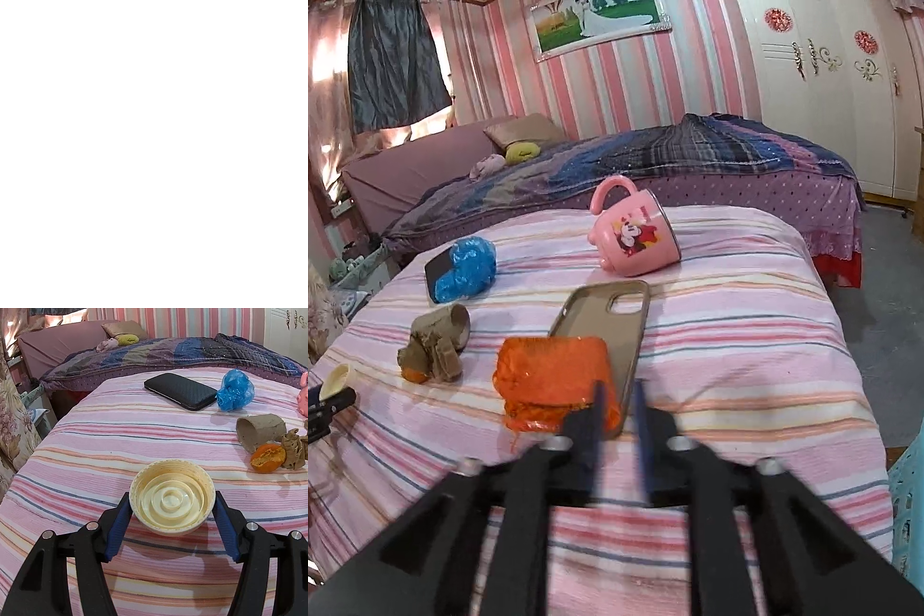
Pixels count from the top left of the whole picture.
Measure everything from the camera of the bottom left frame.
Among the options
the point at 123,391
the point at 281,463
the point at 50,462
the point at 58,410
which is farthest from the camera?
the point at 58,410

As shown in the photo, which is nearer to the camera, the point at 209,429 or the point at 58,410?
the point at 209,429

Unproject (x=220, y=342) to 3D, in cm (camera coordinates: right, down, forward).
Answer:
(55.8, -106.0, 105.1)

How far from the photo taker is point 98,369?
847 mm

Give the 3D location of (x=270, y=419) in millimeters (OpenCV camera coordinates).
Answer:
(142, -52, 157)

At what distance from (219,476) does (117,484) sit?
0.107 meters

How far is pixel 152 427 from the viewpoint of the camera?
0.755 feet

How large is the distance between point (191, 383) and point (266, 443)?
21.1 centimetres

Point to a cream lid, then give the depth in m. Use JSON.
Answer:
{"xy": [172, 498], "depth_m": 0.116}

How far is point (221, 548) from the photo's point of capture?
106mm

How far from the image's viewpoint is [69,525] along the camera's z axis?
0.136m

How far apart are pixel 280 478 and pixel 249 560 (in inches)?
5.44

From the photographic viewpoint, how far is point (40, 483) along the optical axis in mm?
178

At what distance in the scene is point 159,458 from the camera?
18.6cm

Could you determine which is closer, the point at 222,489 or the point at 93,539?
the point at 93,539

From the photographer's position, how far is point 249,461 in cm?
16.4

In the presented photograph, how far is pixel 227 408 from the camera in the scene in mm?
218
